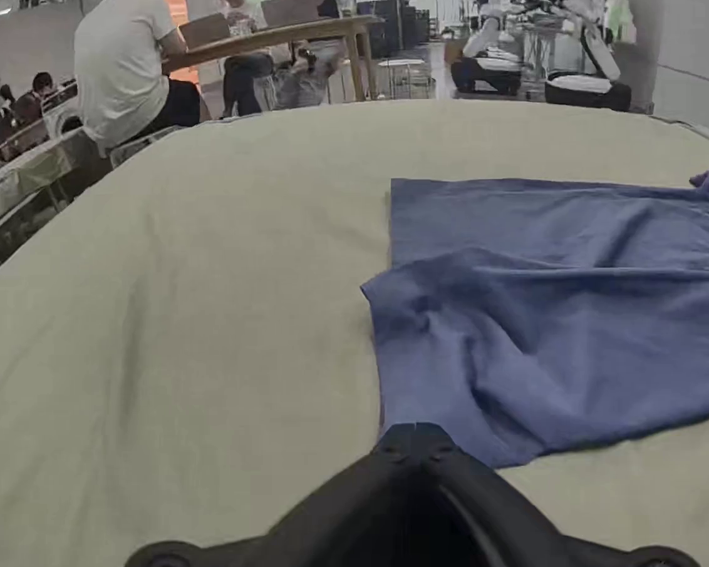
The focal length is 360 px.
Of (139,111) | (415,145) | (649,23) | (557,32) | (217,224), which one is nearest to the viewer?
(217,224)

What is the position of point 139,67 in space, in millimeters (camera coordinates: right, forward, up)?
(-850, 1052, 797)

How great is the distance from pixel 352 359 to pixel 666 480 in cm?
21.1

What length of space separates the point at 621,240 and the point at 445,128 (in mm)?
428

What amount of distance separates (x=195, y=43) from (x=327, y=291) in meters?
2.22

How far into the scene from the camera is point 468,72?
2906mm

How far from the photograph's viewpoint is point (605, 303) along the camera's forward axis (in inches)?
8.73

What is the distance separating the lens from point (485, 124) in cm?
62.6

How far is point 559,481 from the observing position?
0.481ft

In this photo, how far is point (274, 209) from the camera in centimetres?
42.4

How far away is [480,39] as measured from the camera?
279.8 centimetres

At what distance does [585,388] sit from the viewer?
0.18 meters

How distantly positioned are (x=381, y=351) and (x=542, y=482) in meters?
0.13

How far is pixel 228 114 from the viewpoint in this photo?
7.593 ft

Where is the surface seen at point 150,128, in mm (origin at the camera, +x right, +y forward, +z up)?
(-856, 1239, 615)

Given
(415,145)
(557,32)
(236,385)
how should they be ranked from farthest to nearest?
(557,32)
(415,145)
(236,385)

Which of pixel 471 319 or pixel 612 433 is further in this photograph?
pixel 471 319

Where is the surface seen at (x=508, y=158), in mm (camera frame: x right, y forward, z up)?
(225, 475, 189)

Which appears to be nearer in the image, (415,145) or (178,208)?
(178,208)

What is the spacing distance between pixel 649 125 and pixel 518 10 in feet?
9.26

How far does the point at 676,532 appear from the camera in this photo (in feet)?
0.33

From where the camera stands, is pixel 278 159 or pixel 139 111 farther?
pixel 139 111

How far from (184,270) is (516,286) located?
1.031 ft
